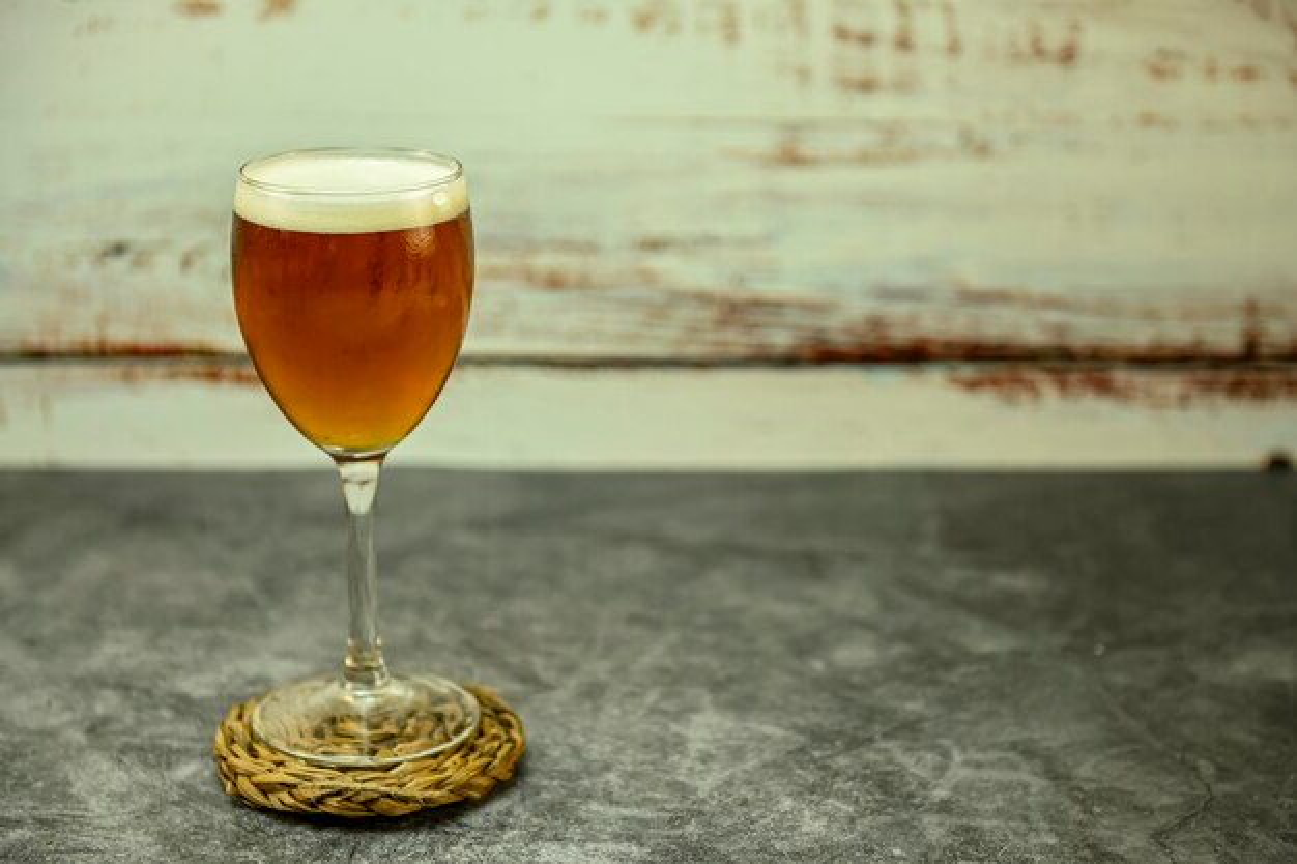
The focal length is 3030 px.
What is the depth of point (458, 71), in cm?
120.4
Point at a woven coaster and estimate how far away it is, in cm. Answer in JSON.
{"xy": [369, 786], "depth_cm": 89.7}
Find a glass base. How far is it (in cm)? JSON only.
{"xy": [365, 720], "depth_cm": 93.5}
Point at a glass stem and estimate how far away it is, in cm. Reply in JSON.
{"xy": [361, 574], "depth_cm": 93.3}
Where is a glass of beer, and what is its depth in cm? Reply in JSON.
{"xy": [355, 394], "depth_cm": 88.6}
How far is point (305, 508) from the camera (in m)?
1.184
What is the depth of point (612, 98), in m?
1.213
